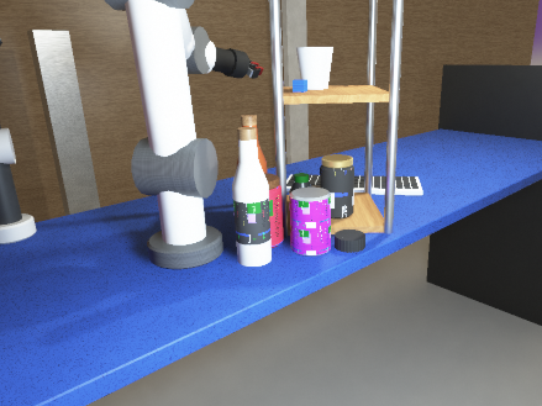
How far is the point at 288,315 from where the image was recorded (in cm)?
206.4

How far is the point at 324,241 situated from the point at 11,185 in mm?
623

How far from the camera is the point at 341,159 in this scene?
0.91 metres

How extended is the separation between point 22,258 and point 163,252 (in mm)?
283

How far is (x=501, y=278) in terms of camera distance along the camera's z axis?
1.95m

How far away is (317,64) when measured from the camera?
927 millimetres

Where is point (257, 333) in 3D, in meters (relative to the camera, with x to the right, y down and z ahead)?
(-0.055, 0.558, 1.943)

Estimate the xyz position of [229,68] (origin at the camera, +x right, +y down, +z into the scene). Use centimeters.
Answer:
(-9.8, -32.3, 111.6)

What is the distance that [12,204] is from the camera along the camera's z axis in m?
0.94

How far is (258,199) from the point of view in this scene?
0.75m

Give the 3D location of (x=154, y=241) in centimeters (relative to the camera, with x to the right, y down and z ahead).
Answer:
(-20.2, 6.8, 82.2)

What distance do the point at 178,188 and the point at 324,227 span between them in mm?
254

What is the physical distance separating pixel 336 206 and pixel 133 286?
0.42 meters

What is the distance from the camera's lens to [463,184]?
119.0cm

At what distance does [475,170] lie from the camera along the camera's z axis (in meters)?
1.32

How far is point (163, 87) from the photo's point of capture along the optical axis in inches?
27.95

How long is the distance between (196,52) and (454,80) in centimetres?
134.0
